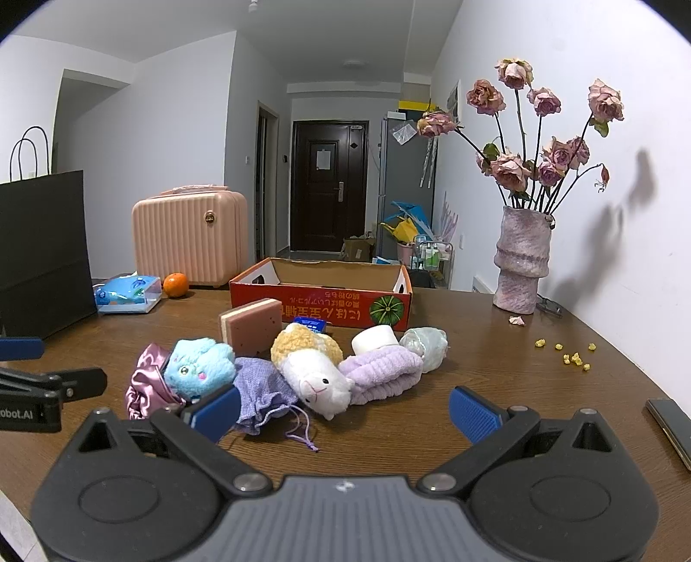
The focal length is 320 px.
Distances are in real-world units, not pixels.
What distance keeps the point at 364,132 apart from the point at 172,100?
9.514 ft

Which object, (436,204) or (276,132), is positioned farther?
(276,132)

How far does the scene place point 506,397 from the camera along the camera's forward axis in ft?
1.223

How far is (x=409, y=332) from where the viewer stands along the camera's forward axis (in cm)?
43.3

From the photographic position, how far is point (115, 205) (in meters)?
2.773

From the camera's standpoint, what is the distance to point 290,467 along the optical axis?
26.6cm

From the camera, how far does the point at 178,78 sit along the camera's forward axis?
2.269 meters

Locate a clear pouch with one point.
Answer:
(426, 342)

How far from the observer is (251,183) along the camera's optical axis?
3.360m

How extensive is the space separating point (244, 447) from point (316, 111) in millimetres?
5100

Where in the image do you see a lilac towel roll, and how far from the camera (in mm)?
[382,374], 355 mm

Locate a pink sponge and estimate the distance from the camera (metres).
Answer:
(251, 327), 0.438 metres

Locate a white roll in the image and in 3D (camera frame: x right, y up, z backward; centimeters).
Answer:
(375,340), at (3.6, -3.5, -40.9)

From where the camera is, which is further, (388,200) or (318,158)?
(318,158)

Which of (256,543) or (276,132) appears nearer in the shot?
(256,543)

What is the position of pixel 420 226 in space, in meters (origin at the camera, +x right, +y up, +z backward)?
(0.588, 0.684, -2.457)

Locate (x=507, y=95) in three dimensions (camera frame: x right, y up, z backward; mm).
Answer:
(717, 966, -1060)

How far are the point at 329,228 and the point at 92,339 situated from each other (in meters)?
4.698

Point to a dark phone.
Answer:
[672,428]

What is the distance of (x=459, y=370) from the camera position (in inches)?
17.36

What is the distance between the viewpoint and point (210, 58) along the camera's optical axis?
219.1 centimetres

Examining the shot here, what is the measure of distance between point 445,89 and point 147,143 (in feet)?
9.735
